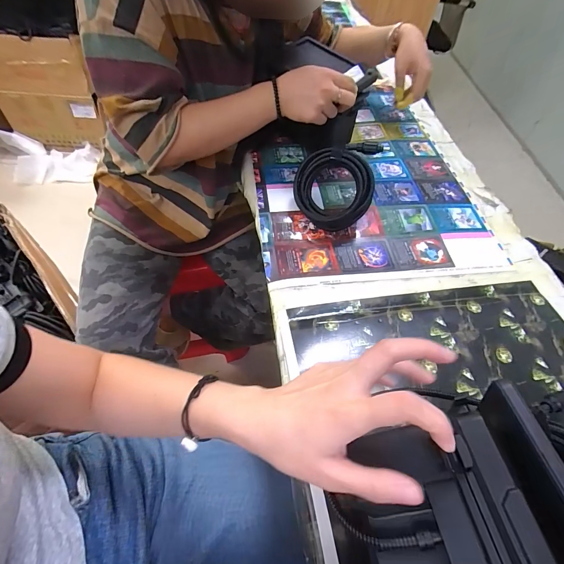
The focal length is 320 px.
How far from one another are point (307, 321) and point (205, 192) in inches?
13.85

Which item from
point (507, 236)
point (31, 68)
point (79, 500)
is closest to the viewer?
point (79, 500)

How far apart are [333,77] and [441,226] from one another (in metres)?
0.281

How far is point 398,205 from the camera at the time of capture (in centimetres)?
53.4

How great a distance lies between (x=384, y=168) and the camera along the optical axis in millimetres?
588

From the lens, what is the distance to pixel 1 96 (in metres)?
1.364

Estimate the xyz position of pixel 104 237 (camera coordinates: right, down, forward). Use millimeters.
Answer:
(-321, -80, 573)

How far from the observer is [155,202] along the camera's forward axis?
0.624 metres

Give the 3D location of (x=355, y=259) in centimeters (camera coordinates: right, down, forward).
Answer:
(11.1, -3.4, 47.4)

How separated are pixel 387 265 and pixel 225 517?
1.297 ft

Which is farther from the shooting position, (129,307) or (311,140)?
(311,140)

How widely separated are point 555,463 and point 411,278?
29.0cm

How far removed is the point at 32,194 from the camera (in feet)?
4.616

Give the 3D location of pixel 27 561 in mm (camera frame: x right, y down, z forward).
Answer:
(-208, 228, 258)

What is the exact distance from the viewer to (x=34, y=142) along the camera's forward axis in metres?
1.498

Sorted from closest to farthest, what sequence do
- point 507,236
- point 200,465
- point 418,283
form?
point 200,465, point 418,283, point 507,236

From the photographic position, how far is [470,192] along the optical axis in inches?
22.36

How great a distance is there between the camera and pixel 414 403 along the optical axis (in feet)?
0.639

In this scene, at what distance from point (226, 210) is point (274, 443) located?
54.3 cm

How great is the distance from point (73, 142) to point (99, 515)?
1691 mm

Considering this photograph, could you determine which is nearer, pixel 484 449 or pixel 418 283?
pixel 484 449

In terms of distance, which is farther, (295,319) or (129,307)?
(129,307)

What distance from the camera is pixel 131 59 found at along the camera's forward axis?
0.416 m
